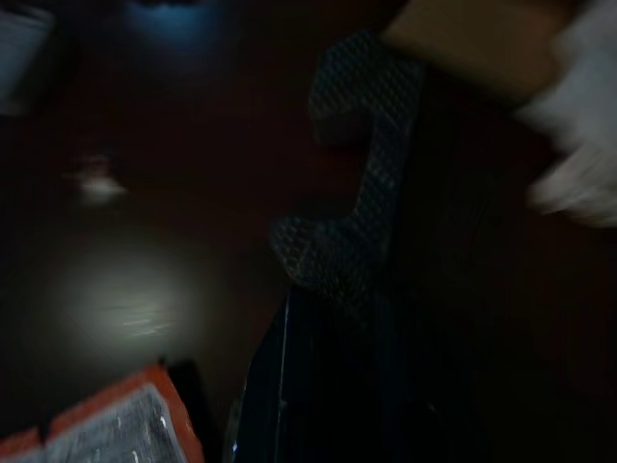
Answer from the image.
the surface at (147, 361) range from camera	10.9 centimeters
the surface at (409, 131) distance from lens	10.8 centimeters
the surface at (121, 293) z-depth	11.6 centimeters
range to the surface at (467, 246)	11.1 centimeters
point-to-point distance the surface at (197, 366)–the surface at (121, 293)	3.3 centimeters
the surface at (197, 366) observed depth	10.7 centimeters
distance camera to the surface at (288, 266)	10.1 centimeters
